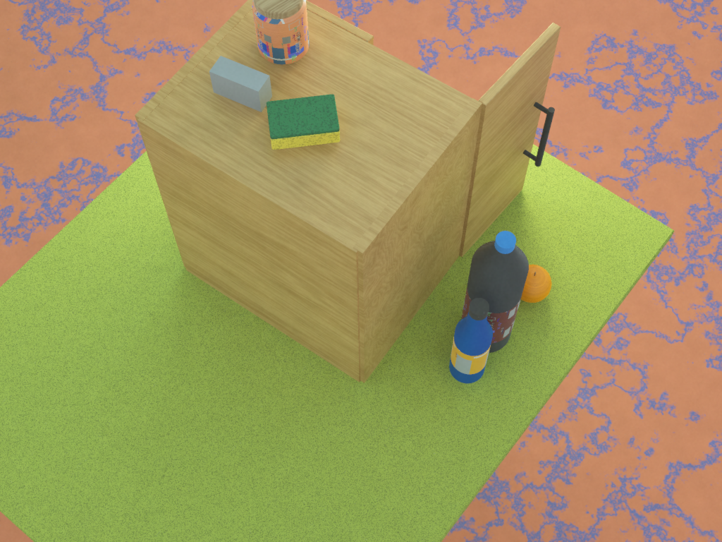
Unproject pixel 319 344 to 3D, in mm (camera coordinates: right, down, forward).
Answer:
(-70, 121, 1741)

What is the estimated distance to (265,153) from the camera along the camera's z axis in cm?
144.7

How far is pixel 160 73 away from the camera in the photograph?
3098 mm

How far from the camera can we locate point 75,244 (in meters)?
1.897

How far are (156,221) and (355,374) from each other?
47.9 cm

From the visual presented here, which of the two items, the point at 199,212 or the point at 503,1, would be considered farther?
the point at 503,1

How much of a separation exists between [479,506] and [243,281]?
103.5 cm

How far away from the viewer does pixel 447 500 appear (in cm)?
166.9

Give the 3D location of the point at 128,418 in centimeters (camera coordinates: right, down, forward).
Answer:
(-38.6, 24.4, 173.9)

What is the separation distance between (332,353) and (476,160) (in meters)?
0.402

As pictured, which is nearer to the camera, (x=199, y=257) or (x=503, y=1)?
(x=199, y=257)

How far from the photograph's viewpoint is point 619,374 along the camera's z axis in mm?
2634

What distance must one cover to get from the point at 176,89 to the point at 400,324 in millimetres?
551

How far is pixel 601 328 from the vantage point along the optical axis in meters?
1.818

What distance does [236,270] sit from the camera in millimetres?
1710

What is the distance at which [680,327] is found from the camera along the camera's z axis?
8.840ft

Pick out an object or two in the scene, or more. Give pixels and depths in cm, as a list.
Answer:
- bottle (498, 284): 157.8 cm

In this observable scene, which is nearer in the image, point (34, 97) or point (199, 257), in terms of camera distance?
point (199, 257)
